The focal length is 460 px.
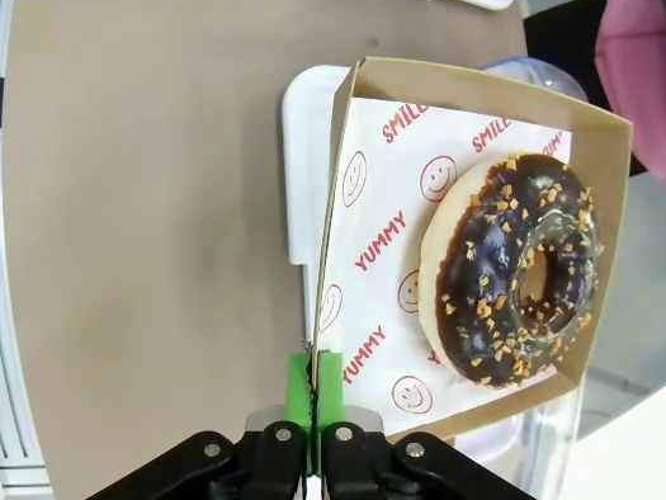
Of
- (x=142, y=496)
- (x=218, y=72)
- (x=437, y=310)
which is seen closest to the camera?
(x=142, y=496)

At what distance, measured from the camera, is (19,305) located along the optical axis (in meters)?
0.331

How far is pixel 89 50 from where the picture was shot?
0.337m

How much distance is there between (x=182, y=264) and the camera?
1.278ft

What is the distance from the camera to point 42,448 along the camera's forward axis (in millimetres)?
344

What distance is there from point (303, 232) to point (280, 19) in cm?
20.9

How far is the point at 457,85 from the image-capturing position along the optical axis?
0.155 m

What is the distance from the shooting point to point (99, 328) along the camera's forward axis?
363 millimetres

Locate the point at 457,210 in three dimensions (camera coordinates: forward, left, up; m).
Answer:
(0.158, -0.044, 0.014)

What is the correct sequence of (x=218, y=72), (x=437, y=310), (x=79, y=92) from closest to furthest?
(x=437, y=310) → (x=79, y=92) → (x=218, y=72)

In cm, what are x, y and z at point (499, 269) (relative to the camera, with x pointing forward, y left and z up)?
(15.4, -5.8, -0.7)

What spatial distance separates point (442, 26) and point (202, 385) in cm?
46.6

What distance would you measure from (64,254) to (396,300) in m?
0.306

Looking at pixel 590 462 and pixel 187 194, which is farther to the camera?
pixel 590 462

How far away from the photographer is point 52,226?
1.115 feet

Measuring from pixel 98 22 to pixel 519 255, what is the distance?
38.7 cm

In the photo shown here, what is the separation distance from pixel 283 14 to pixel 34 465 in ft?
2.003

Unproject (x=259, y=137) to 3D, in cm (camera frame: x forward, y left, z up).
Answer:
(40.7, 6.6, 10.3)

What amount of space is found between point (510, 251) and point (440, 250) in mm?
25

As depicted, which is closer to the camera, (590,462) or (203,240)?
(203,240)

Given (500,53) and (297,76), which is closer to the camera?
(297,76)

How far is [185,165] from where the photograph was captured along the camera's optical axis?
38.3cm

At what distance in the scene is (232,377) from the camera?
1.368ft
